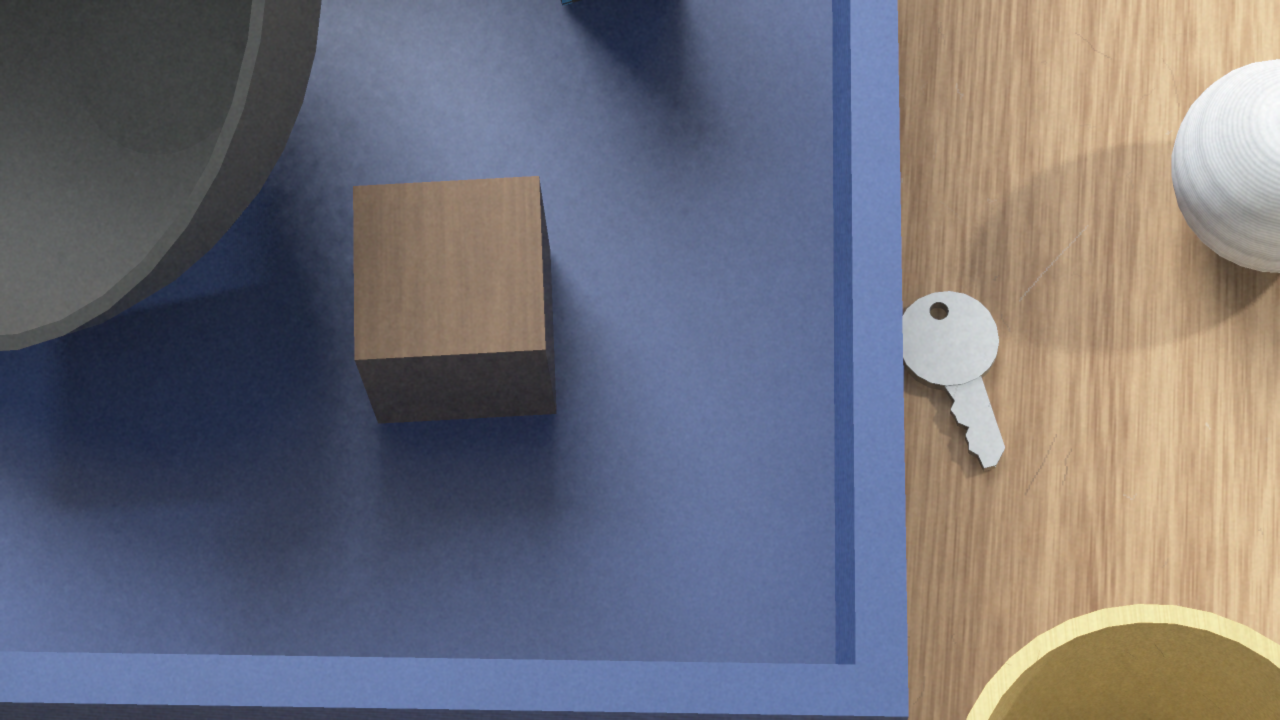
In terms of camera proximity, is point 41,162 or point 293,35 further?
point 41,162

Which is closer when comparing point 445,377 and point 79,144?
point 445,377

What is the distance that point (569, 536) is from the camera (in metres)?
0.504

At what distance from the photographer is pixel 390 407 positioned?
50.5cm

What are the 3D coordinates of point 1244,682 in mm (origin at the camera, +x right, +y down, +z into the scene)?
(98, 52, 411)

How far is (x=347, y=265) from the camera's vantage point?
1.728 feet

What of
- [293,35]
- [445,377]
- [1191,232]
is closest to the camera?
[293,35]

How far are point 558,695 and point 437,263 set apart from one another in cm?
10.3

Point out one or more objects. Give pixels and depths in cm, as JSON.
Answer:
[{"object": "block", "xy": [453, 299], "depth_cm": 48.4}]

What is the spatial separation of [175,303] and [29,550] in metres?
0.059

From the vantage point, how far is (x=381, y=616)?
0.499 m

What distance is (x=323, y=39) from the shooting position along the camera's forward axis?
54.6 cm

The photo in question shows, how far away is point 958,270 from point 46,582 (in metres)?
0.196

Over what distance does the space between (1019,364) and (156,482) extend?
0.581 ft

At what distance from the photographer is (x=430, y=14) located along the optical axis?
54.7cm

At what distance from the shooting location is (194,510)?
50.8 cm

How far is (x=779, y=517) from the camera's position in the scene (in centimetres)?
50.5

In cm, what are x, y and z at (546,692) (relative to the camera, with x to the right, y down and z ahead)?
(-1.6, 5.5, 42.0)
